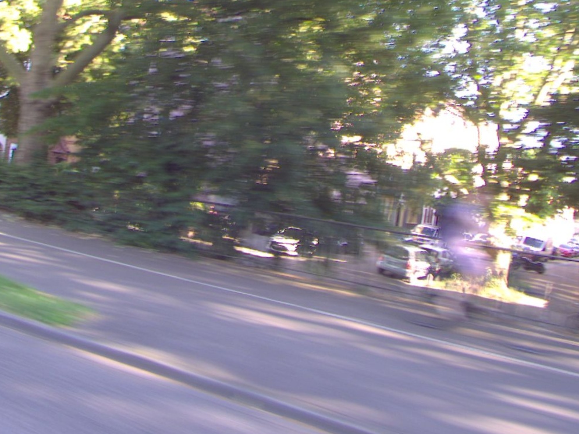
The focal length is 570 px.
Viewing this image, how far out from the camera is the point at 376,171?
1053 centimetres

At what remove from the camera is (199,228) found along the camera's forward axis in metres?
10.5

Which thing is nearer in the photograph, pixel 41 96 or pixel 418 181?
pixel 418 181

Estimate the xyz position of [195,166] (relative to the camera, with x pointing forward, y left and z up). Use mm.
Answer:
(10813, 1794, 923)

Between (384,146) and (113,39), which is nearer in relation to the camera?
(384,146)

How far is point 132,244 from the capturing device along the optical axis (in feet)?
35.4

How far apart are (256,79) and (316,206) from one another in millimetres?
3578

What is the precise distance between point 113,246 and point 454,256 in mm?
6198

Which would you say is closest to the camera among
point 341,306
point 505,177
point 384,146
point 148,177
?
point 341,306

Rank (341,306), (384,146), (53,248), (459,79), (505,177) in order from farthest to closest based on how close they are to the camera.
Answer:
(505,177)
(459,79)
(384,146)
(53,248)
(341,306)

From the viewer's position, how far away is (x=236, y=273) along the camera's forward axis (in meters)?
9.54

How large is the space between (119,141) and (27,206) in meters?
2.59

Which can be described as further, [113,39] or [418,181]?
[113,39]

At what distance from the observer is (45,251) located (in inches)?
351

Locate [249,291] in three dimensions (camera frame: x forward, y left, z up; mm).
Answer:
(8072, 579, -994)

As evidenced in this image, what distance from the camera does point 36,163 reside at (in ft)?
42.1

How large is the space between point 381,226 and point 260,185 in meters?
2.30

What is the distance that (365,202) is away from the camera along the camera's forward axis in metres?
10.7

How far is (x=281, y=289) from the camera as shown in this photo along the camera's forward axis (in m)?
8.66

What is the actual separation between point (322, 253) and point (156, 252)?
303cm

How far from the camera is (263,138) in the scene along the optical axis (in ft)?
31.4

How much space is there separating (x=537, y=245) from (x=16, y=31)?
50.5 m

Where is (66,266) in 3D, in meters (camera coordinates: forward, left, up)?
(7.94, 3.19, -0.69)
